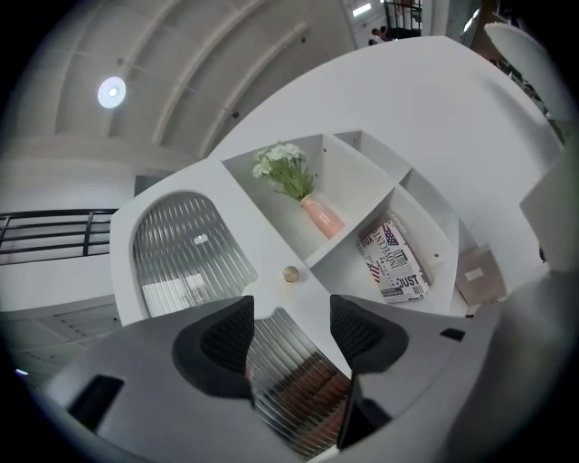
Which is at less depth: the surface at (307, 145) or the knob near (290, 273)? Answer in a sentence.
In the depth comparison of the surface at (307, 145) and the knob near (290, 273), the closer one is the knob near (290, 273).
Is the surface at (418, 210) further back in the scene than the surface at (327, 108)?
No.
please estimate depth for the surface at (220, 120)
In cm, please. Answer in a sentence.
The distance from the camera to the surface at (220, 120) is 311.3 centimetres.
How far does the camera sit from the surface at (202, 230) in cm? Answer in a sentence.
The camera's distance to the surface at (202, 230) comes out to 19.5 centimetres.
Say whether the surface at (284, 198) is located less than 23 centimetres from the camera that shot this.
No.
